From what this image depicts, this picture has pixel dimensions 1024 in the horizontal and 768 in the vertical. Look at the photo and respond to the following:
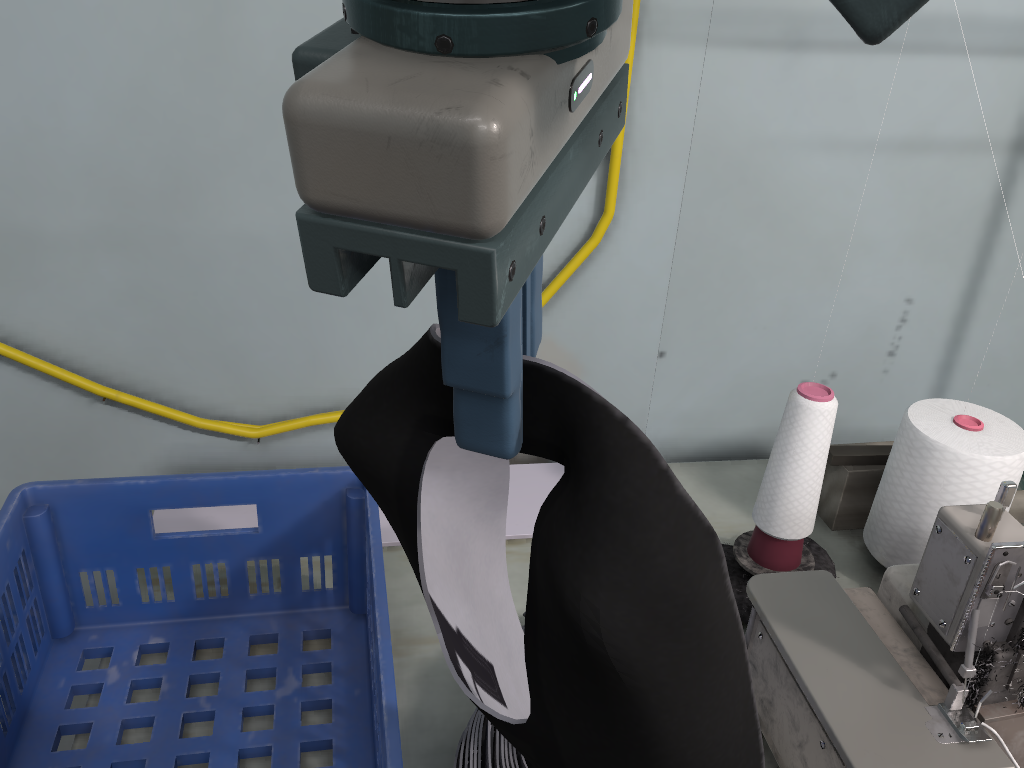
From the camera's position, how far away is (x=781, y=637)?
72.1cm

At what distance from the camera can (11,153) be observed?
2.844ft

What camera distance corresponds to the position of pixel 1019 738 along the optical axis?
0.661 meters

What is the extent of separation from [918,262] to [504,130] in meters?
1.060

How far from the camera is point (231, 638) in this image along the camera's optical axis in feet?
2.695

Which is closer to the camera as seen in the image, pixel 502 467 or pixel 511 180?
pixel 511 180

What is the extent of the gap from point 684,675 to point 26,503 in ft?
2.159

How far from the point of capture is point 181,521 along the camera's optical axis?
97.7cm

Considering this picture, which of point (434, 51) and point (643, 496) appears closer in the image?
point (434, 51)

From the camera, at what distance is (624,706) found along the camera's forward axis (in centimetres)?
27.5

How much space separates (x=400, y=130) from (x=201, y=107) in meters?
0.794

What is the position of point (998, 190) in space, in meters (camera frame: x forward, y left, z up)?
(1.066, -0.583, 0.232)

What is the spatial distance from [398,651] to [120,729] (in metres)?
0.242

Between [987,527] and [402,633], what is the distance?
516 millimetres

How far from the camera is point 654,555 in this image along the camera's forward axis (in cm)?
25.5

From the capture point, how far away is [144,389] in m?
1.007

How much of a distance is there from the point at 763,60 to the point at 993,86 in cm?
28.1

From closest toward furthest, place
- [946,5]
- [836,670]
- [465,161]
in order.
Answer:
1. [465,161]
2. [836,670]
3. [946,5]

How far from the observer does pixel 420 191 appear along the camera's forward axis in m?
0.175

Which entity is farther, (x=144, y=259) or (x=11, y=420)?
(x=11, y=420)

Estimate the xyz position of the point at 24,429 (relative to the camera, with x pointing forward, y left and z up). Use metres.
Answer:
(1.006, 0.551, -0.051)

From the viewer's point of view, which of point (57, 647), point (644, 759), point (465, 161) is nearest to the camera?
point (465, 161)

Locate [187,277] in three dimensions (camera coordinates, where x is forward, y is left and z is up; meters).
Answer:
(0.954, 0.348, 0.114)
